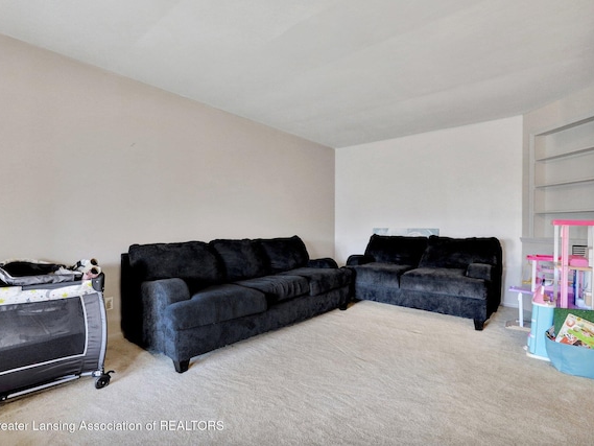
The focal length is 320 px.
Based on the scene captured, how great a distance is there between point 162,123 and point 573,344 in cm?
380

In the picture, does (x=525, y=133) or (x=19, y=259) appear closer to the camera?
(x=19, y=259)

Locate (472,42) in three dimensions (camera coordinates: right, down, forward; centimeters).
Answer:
(126, -131, 233)

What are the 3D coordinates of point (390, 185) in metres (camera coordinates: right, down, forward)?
(1.47, -0.59, 5.01)

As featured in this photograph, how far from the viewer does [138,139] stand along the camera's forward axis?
2936mm

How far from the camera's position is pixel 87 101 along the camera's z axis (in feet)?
8.56

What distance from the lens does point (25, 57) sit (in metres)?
2.30

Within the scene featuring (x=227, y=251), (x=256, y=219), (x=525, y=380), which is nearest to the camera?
(x=525, y=380)

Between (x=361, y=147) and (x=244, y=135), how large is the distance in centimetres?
219

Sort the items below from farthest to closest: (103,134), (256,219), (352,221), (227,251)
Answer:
(352,221)
(256,219)
(227,251)
(103,134)

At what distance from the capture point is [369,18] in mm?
2047

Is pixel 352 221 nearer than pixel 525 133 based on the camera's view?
No

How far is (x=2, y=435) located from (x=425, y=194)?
189 inches

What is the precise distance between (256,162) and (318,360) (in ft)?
8.58

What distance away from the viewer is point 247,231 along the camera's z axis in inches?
158

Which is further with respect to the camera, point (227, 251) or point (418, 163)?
point (418, 163)

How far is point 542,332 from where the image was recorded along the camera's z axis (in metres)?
2.47

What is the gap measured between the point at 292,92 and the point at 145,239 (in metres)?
2.05

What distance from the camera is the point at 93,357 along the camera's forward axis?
2.00 meters

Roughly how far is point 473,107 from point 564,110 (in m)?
0.86

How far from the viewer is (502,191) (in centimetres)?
408

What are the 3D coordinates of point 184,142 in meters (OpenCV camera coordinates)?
(-1.19, -0.85, 3.31)

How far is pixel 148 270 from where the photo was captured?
2673 mm
